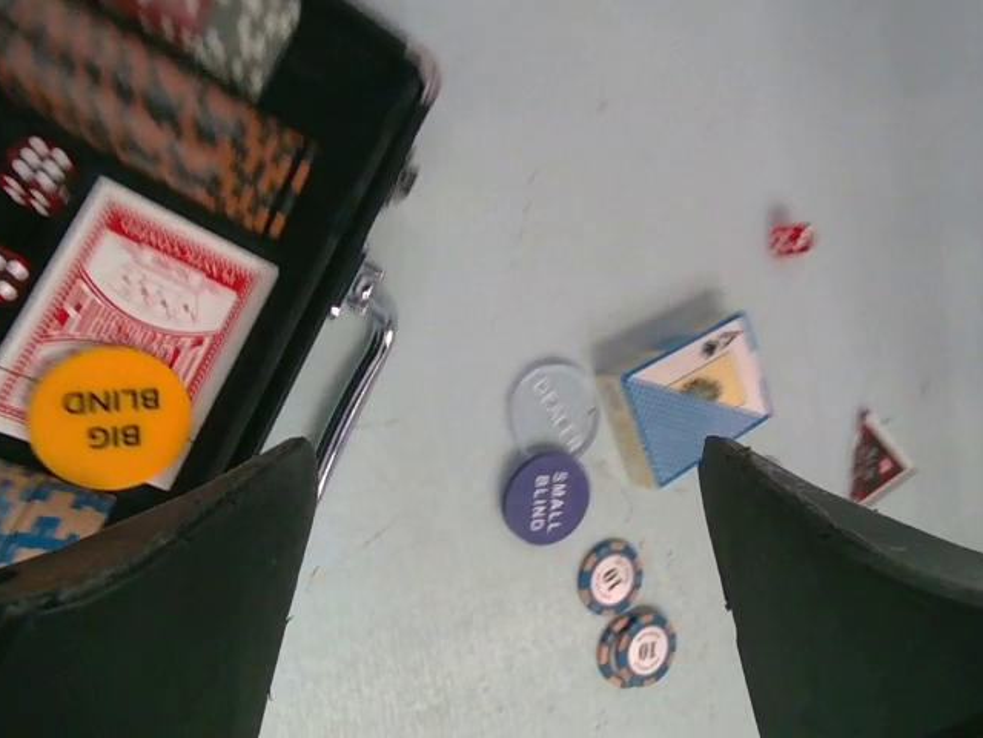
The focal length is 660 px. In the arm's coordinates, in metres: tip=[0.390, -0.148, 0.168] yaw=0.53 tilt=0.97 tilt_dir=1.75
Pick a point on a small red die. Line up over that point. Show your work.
Small red die: pixel (33, 177)
Where the gripper would land: (353, 415)
Error right in the picture ≈ -0.110 m
Error up in the picture ≈ 0.082 m
Picture right, in the arm's axes = (cos(yaw), sin(yaw)) = (cos(0.53), sin(0.53)) = (0.863, 0.506)
Picture up, in the arm's axes = (-sin(yaw), cos(yaw)) = (-0.506, 0.863)
Move = error right × picture right + error up × picture up = -0.110 × (0.863, 0.506) + 0.082 × (-0.506, 0.863) = (-0.136, 0.015) m
New position = tip + move = (0.390, -0.148) + (-0.136, 0.015) = (0.254, -0.133) m
Length of the move = √((-0.136)² + 0.015²) = 0.137 m
Lined up already (within 0.02 m)? 0.137 ≥ 0.02, so no
